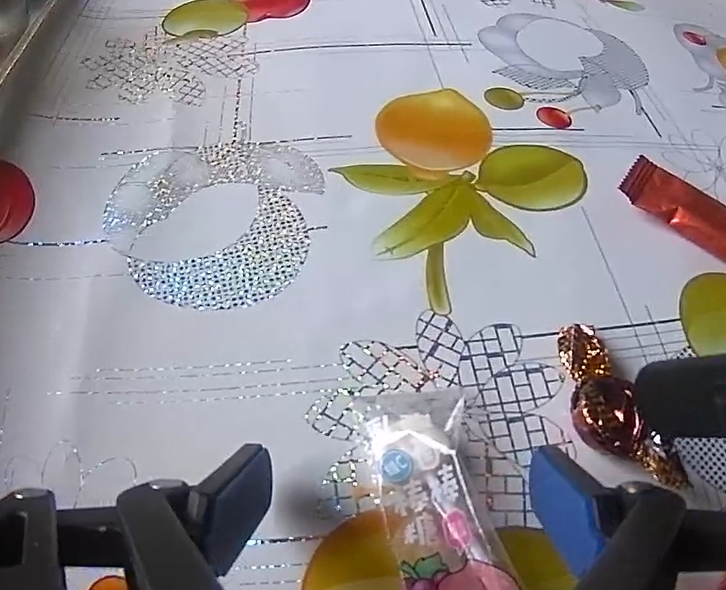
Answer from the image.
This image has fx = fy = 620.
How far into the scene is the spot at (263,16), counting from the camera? 334mm
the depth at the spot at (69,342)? 194mm
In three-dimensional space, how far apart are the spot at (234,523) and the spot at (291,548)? 53mm
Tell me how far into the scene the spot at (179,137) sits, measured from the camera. 262mm
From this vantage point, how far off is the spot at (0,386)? 180mm
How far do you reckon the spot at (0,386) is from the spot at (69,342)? 29mm
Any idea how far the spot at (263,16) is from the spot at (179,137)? 120mm
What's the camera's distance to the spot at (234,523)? 113mm
